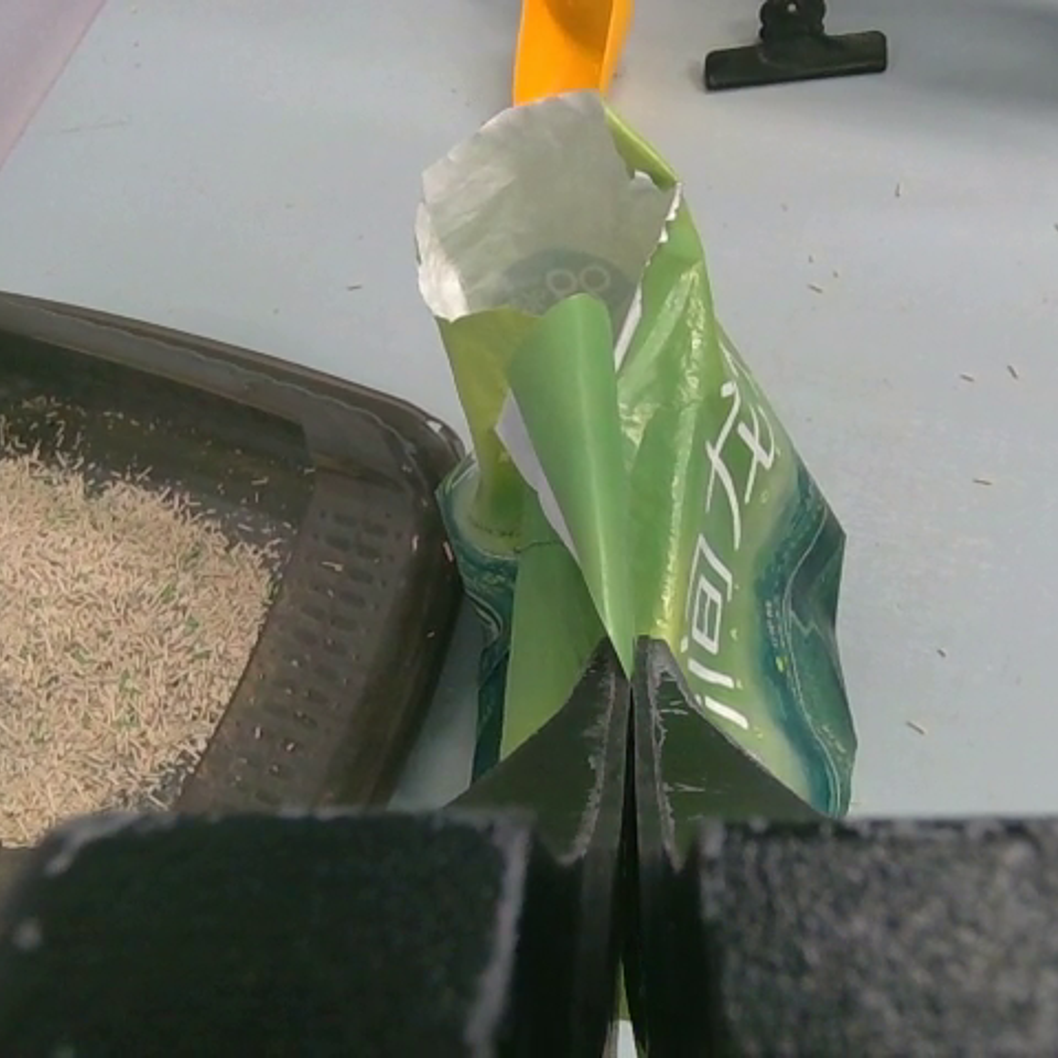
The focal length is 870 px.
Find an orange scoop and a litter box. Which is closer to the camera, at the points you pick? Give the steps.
Orange scoop: pixel (569, 38), depth ≈ 47.4 cm
Litter box: pixel (322, 468), depth ≈ 36.2 cm
Depths: 36.2 < 47.4
Closer: litter box
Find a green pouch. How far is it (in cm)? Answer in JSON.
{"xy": [583, 428], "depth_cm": 16.3}
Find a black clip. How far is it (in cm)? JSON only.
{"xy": [794, 49], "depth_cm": 48.1}
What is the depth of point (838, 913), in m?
0.036
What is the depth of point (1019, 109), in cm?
46.2
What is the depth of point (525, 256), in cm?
23.9
